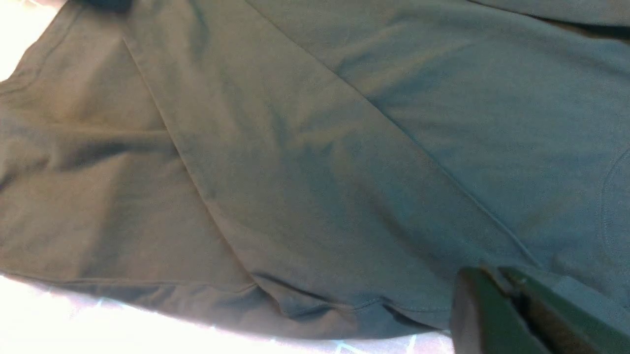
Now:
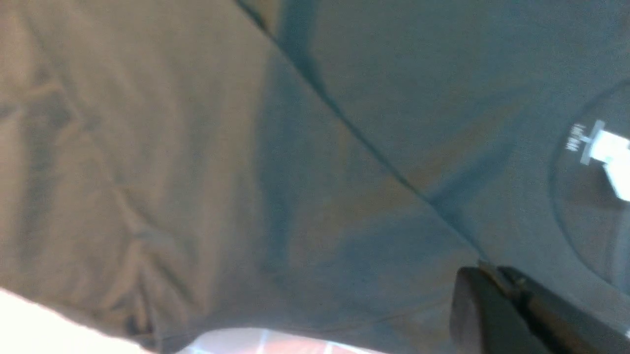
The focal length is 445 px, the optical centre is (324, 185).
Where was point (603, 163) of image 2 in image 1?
out of view
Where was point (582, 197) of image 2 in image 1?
out of view
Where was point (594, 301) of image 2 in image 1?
out of view
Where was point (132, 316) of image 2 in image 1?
out of view
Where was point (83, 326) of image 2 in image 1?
out of view
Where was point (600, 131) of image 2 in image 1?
out of view
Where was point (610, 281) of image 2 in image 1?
out of view
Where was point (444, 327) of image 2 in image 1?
out of view
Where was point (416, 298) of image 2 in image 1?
out of view
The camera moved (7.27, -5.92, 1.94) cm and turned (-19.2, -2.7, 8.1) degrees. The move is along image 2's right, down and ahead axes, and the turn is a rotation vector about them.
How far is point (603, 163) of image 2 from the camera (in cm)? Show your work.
Match in image 1: out of view, so can't triangulate
Depth by eye ≈ 29.8 cm
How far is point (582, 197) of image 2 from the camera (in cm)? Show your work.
Match in image 1: out of view, so can't triangulate
Depth by eye ≈ 29.9 cm
